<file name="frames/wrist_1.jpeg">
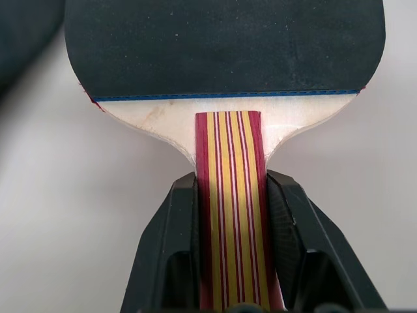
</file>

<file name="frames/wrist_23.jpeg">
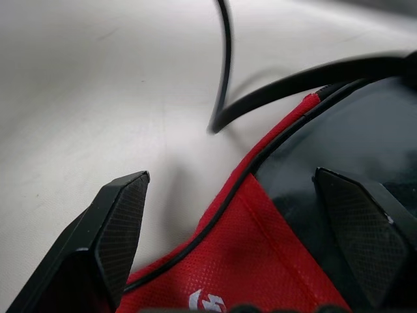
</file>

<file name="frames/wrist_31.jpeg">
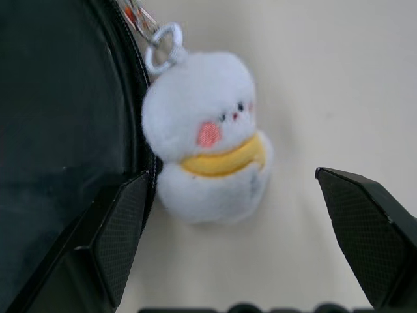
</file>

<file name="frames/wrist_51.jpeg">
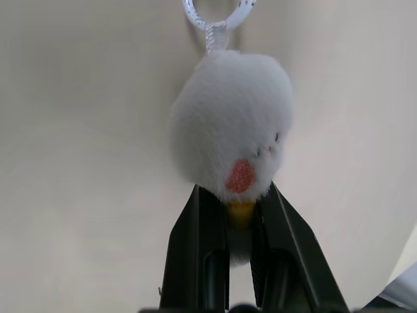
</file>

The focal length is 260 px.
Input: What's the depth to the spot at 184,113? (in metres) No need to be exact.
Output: The spot at 184,113 sits about 0.07 m away.
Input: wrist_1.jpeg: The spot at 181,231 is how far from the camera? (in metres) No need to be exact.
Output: 0.06 m, roughly.
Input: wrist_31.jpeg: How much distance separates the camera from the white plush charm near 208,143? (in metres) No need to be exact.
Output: I'd say 0.09 m.
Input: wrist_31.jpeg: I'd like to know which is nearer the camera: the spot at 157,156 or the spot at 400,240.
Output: Pretty sure it's the spot at 400,240.
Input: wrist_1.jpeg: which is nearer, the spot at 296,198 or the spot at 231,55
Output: Closer: the spot at 296,198
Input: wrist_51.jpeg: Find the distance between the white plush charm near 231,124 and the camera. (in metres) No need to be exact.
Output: I'd estimate 0.06 m.
